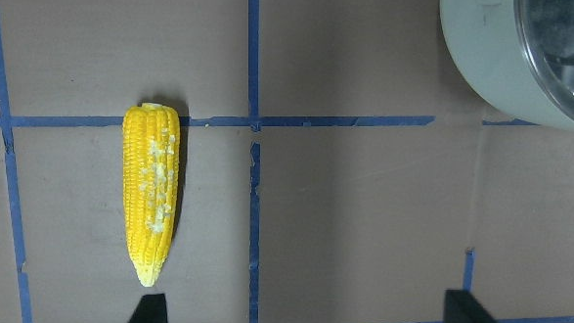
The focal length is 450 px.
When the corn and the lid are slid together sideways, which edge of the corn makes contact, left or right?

right

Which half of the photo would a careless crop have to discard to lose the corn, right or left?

left

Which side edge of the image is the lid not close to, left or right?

left

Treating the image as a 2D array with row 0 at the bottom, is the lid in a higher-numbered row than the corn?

yes

